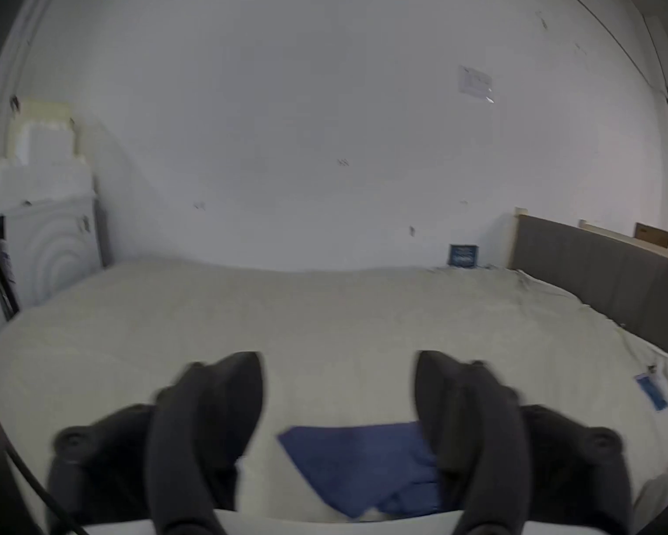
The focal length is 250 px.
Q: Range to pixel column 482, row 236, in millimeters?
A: About 1158 mm from the camera.
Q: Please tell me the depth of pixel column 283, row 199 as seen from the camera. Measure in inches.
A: Pixel column 283, row 199 sits about 40.2 in away.
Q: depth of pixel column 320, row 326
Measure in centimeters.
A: About 65.0 cm.
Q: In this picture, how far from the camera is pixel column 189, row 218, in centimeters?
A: Estimated at 101.2 cm.
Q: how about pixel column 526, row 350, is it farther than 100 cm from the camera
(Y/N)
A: N
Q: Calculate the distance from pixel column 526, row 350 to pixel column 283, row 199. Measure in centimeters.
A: Roughly 102.8 cm.
